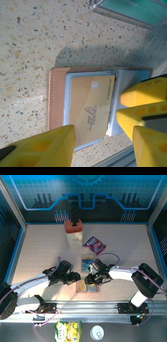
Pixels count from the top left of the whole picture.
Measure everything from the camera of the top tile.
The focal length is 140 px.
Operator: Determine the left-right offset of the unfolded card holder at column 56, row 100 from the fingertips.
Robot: Left by 1.8 inches
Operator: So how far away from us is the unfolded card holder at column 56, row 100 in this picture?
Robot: 5.1 inches
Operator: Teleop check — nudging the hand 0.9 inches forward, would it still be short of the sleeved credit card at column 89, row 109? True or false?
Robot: True
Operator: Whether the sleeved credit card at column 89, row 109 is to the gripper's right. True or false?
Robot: False
